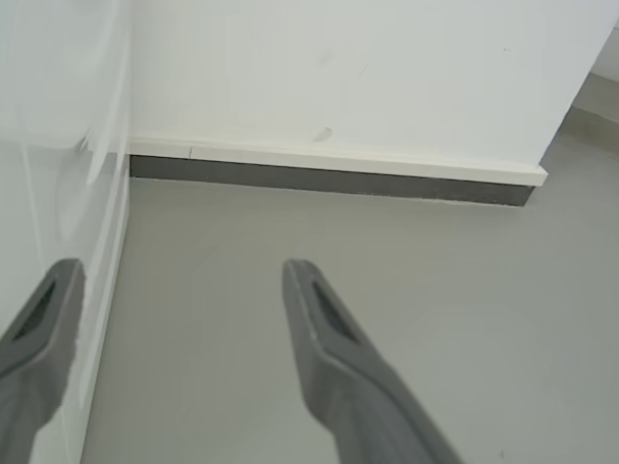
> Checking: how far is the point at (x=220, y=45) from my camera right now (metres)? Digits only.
0.721
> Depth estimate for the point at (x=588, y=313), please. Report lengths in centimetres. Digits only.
79.1
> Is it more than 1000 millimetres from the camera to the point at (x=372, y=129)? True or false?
False
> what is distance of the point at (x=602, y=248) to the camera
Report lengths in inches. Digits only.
36.4
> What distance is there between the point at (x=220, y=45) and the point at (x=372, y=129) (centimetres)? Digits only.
27.0
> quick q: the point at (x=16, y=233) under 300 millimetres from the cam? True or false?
True
